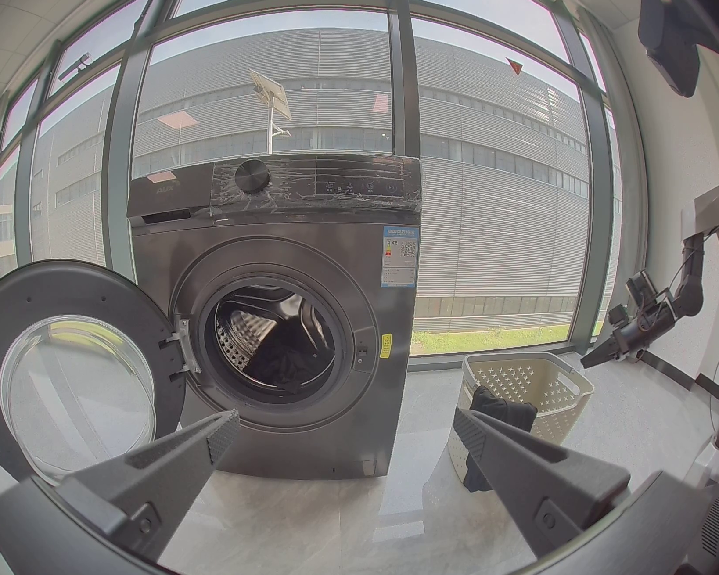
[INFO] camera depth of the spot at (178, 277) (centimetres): 37.3
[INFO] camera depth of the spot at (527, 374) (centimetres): 67.1
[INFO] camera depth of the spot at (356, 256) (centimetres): 40.2
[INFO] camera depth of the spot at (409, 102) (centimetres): 80.1
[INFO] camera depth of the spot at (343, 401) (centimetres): 47.6
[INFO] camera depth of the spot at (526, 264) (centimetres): 114.3
